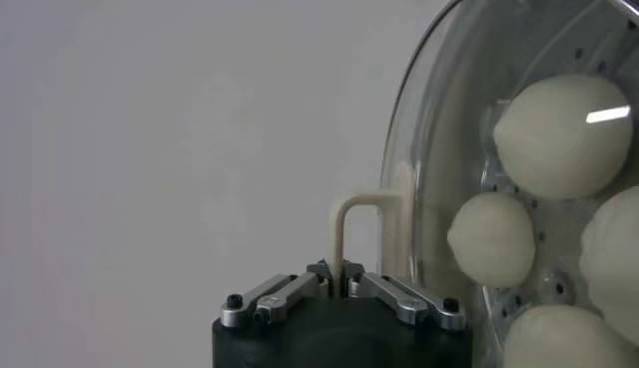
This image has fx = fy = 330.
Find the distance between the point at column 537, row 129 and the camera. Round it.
About 0.20 m.
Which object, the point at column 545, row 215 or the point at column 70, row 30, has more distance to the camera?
The point at column 70, row 30.
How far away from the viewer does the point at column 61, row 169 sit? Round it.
About 0.49 m.
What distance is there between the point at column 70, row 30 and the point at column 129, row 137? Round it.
About 0.18 m.
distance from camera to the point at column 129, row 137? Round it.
About 0.49 m.
